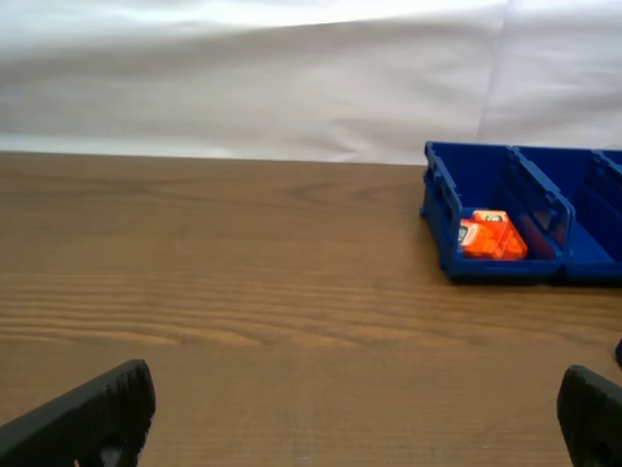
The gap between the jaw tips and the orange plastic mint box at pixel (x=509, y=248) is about 326 mm.
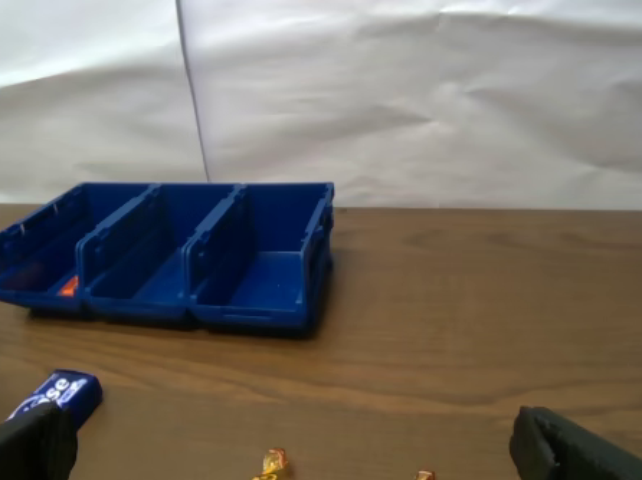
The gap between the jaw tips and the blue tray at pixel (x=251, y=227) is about 399 mm.
